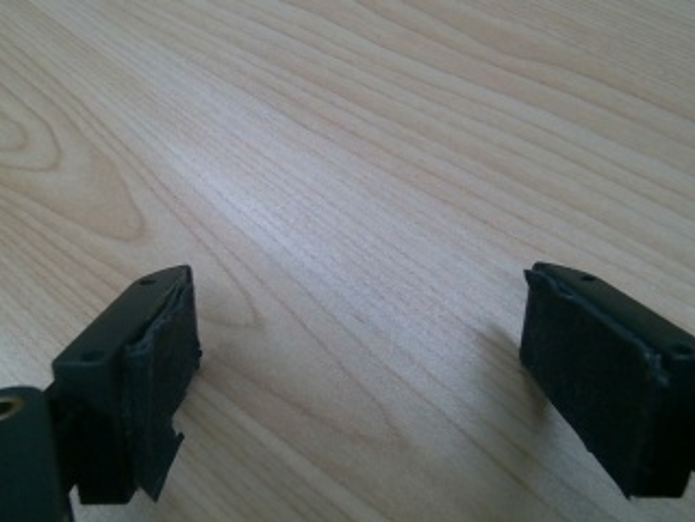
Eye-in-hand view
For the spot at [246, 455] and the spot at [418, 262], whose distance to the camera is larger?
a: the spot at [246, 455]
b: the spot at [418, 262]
b: the spot at [418, 262]
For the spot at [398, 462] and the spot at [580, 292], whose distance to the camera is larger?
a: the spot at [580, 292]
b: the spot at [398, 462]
b: the spot at [398, 462]
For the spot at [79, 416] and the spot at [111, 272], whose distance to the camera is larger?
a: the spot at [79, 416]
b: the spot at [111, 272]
b: the spot at [111, 272]
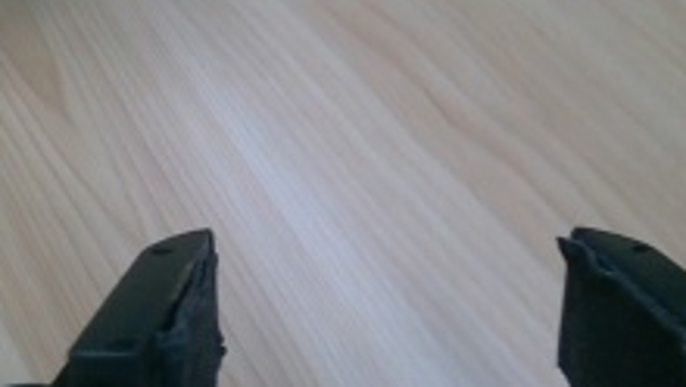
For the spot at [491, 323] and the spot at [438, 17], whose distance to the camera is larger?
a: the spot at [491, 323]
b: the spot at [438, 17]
b: the spot at [438, 17]
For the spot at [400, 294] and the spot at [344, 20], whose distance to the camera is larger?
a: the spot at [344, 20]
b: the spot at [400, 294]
a: the spot at [344, 20]
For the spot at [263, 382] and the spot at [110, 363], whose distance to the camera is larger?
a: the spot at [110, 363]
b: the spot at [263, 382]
b: the spot at [263, 382]
